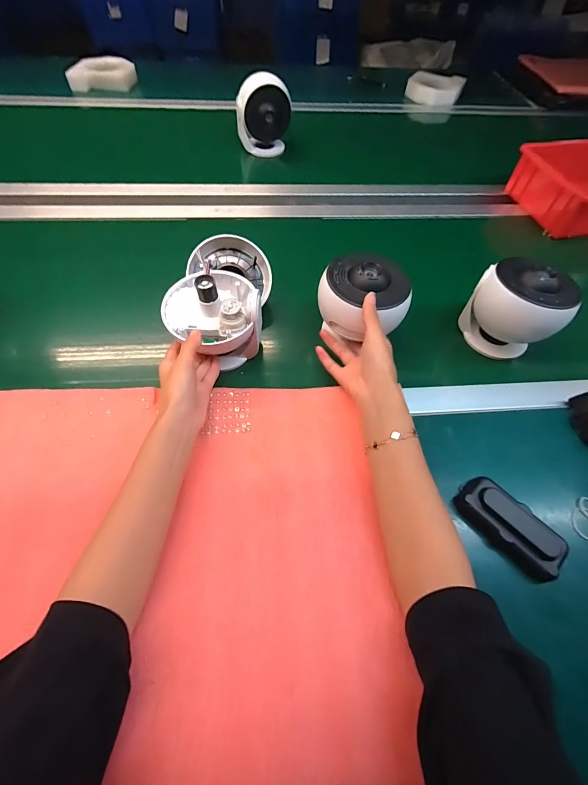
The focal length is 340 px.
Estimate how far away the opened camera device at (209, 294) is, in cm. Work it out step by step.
Opposite edges: (248, 240), (182, 341)
Physical span ~ 16.4 cm
Span in the image = sqrt((248 - 182)**2 + (341 - 240)**2) = 121 px
Distance = focal length * physical span / span in the image = 340 * 16.4 / 121 = 46.1 cm
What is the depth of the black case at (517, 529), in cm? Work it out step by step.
Opposite edges: (460, 487), (559, 573)
Physical span ~ 13.9 cm
Span in the image = sqrt((559 - 460)**2 + (573 - 487)**2) = 131 px
Distance = focal length * physical span / span in the image = 340 * 13.9 / 131 = 36.1 cm
